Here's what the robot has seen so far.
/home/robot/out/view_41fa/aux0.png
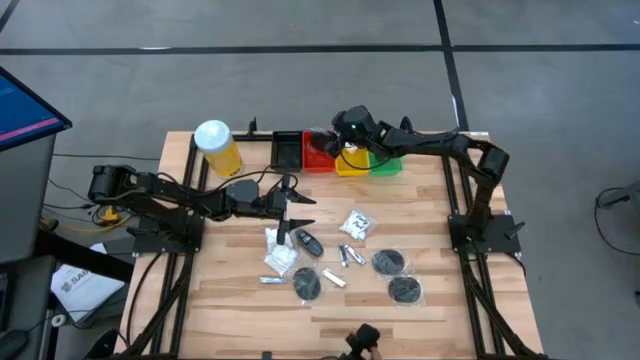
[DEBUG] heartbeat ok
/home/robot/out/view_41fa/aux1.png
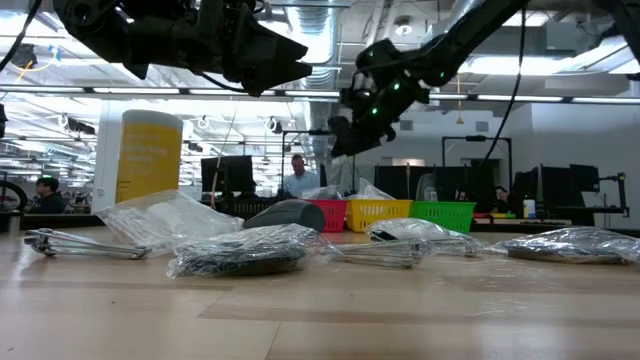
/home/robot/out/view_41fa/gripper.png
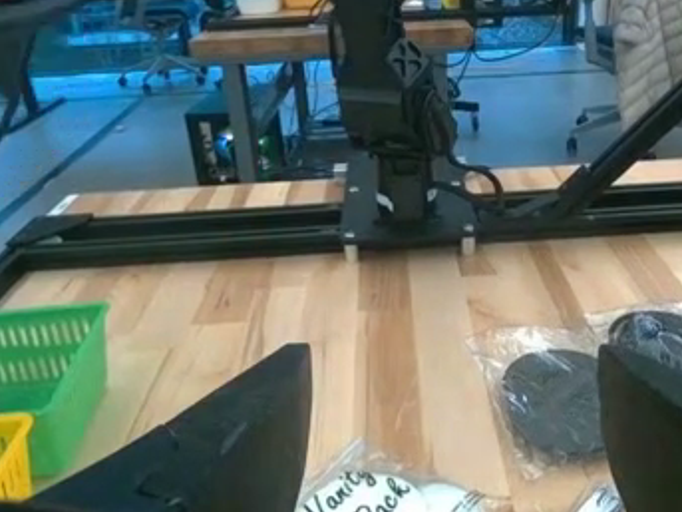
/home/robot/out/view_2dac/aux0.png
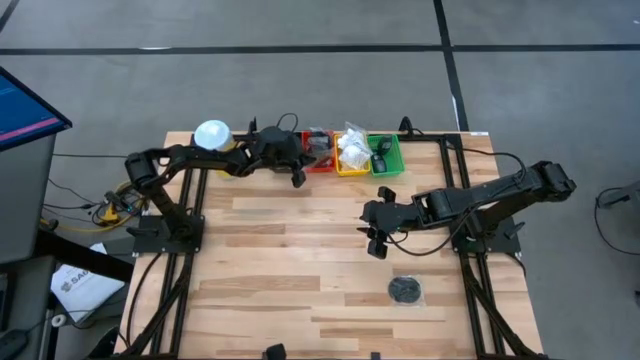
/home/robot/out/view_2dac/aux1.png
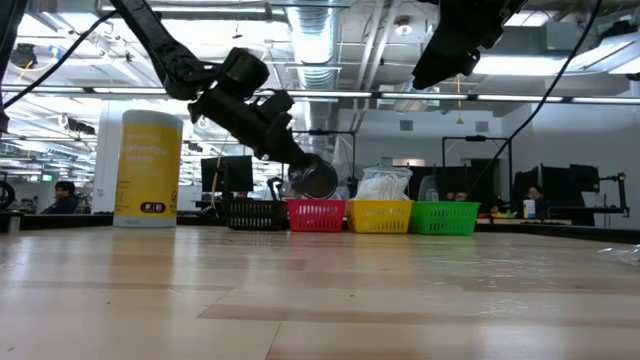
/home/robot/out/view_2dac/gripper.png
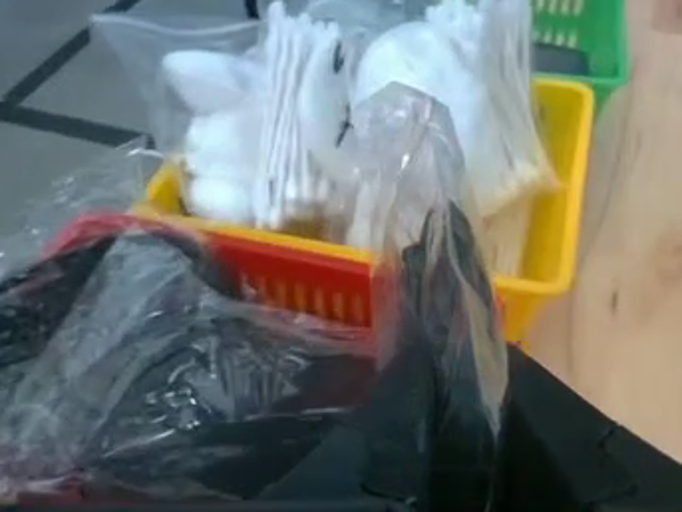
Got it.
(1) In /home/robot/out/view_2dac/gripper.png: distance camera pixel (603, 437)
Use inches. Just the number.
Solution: 2.7
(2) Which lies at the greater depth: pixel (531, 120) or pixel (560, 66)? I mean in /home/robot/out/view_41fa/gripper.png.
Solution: pixel (560, 66)
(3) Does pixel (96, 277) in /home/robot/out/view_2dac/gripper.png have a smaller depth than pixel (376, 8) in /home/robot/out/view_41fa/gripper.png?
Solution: Yep.
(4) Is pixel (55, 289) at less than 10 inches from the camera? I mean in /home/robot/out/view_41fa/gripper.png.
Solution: Nope.
